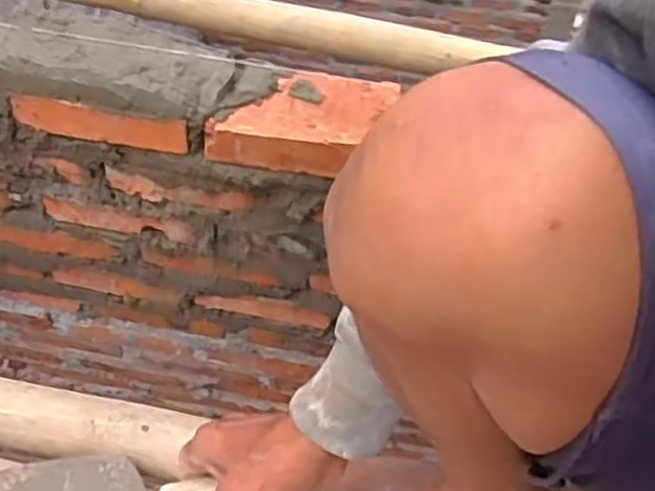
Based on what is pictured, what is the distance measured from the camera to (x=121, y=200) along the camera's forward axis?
727mm

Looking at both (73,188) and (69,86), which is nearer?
(69,86)

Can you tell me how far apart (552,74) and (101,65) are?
45.9 centimetres

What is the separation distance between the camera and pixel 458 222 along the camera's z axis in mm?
227

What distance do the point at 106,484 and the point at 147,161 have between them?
0.284m

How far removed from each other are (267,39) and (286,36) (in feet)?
0.100

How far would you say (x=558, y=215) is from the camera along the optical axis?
8.55 inches

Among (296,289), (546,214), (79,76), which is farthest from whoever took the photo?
(296,289)

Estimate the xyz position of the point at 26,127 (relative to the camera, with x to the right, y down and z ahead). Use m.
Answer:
(-0.270, -0.105, 0.662)

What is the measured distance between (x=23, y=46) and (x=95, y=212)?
0.622 ft

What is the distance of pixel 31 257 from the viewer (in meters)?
0.844

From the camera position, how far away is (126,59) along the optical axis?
0.615 metres

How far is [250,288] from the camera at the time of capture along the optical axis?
0.821m

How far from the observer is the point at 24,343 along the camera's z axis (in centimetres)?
108.7

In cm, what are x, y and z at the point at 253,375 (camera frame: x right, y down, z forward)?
(-10.2, 17.6, 103.2)

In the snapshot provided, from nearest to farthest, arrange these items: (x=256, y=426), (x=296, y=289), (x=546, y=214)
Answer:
(x=546, y=214)
(x=256, y=426)
(x=296, y=289)

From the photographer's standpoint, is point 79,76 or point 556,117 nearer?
point 556,117

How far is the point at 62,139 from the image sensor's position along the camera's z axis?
2.194ft

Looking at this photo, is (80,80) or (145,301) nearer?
(80,80)

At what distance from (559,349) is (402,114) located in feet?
0.288

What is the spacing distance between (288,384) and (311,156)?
1.619 feet

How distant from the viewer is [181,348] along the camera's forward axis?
990mm

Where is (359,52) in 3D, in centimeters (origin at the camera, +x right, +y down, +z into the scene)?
(4.4, -27.8, 110.3)
